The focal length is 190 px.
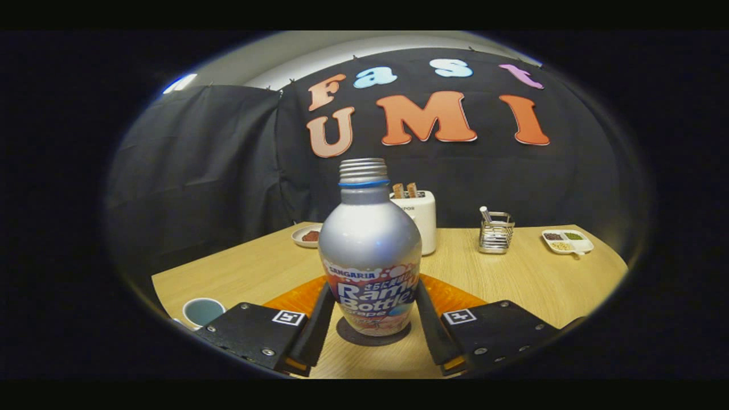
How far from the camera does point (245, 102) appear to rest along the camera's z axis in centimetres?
71.7

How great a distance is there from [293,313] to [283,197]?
3.405 ft

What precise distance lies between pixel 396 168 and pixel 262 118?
86.6 cm

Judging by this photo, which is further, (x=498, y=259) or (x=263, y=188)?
(x=263, y=188)

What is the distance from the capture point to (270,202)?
36.32 inches

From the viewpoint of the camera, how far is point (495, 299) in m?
0.21

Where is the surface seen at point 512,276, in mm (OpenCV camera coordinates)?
(269, 138, 254)

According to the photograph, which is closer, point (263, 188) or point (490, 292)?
point (490, 292)

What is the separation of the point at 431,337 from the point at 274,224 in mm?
1036

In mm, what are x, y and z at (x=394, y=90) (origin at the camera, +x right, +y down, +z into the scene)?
(114, -647, 684)

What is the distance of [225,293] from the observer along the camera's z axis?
0.894 ft

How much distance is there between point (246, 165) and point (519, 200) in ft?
4.32

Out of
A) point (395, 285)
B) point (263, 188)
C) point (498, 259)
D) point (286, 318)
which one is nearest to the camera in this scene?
point (286, 318)

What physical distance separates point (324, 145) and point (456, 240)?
0.85 metres

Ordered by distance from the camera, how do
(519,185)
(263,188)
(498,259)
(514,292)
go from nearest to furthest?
1. (514,292)
2. (498,259)
3. (519,185)
4. (263,188)

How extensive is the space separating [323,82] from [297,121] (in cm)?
32.4

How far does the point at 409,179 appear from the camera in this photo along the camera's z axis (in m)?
0.79

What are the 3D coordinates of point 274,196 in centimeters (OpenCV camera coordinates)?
(-53.4, -10.5, 94.5)

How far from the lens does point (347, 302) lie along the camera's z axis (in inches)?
4.30

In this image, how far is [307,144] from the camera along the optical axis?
3.250ft

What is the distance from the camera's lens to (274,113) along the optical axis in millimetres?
904

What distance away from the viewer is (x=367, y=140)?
82.8 centimetres

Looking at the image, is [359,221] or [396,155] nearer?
[359,221]
